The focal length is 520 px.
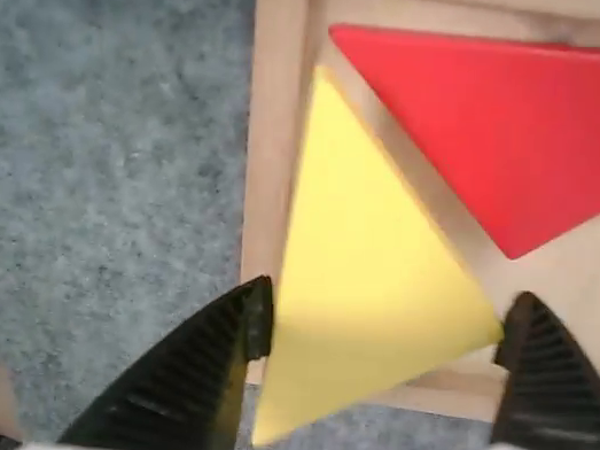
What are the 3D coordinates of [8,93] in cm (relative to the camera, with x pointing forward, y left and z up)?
(12.9, 7.2, 3.2)

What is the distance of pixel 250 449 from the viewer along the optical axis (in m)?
0.196

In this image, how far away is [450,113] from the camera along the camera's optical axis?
11.6 centimetres

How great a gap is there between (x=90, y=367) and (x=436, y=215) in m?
0.124

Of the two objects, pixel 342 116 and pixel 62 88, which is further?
pixel 62 88

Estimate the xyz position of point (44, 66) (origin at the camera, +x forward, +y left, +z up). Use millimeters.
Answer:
(124, 61, 38)

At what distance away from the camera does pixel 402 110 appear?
11.6 cm

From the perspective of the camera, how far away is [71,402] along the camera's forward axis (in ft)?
0.612

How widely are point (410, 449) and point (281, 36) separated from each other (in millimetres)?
153

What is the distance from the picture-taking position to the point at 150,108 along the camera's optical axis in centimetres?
12.8

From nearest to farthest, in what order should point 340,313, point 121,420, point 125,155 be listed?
point 121,420
point 340,313
point 125,155

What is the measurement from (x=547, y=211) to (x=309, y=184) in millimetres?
63

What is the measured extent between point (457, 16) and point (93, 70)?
0.277 ft

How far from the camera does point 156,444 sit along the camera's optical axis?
0.081 metres

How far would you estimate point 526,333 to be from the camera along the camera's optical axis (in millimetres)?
104

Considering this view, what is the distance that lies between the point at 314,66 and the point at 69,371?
0.133m

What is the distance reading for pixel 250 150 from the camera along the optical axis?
0.413 ft

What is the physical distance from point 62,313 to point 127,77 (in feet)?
0.270

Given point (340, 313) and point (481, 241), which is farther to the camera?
point (481, 241)

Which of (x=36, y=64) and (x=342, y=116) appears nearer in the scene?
(x=342, y=116)

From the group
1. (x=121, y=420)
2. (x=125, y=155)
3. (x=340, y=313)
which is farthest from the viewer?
(x=125, y=155)

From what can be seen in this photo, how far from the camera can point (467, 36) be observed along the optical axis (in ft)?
0.365

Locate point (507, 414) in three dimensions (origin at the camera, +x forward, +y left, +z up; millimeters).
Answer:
(86, -34, -31)
